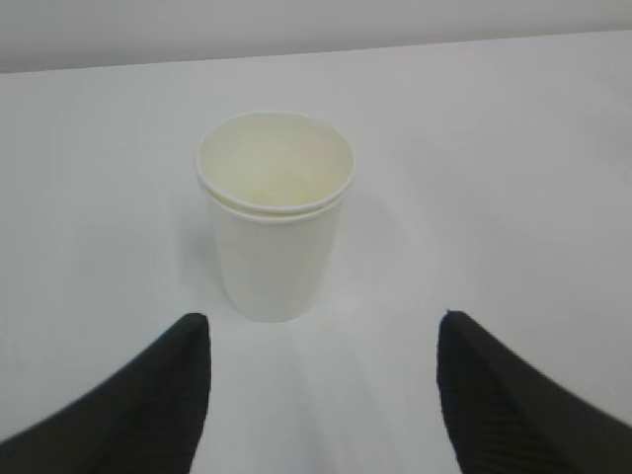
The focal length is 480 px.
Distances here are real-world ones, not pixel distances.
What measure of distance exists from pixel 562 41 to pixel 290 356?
0.51 meters

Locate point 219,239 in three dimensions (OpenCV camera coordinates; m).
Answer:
(-0.042, 0.008, 0.214)

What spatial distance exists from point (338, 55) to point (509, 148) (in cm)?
19.6

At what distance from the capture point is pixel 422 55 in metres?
0.50

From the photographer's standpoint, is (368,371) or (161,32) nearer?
(368,371)

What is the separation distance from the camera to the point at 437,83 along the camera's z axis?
453 millimetres

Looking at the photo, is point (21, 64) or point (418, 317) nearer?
point (418, 317)

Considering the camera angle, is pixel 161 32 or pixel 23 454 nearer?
pixel 23 454

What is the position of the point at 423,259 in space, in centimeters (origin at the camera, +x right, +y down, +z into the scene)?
(6.3, 2.2, 28.4)

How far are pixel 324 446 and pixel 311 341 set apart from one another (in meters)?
0.05

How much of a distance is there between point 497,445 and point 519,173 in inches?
11.96

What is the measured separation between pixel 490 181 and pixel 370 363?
0.586 ft

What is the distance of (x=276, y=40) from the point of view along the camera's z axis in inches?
19.38

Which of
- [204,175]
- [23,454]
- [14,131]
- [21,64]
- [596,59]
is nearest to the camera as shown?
[23,454]

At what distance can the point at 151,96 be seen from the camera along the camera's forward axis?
1.313 ft

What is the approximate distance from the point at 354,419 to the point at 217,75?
327 millimetres

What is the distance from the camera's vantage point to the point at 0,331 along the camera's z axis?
229 mm

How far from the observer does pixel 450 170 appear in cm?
35.2

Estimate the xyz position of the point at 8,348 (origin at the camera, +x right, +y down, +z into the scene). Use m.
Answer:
(-0.140, 0.058, 0.223)

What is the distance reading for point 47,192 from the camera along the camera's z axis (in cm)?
30.4

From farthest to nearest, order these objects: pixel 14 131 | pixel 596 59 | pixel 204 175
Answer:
pixel 596 59 > pixel 14 131 > pixel 204 175

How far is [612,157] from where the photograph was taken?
380 millimetres

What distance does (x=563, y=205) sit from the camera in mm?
330
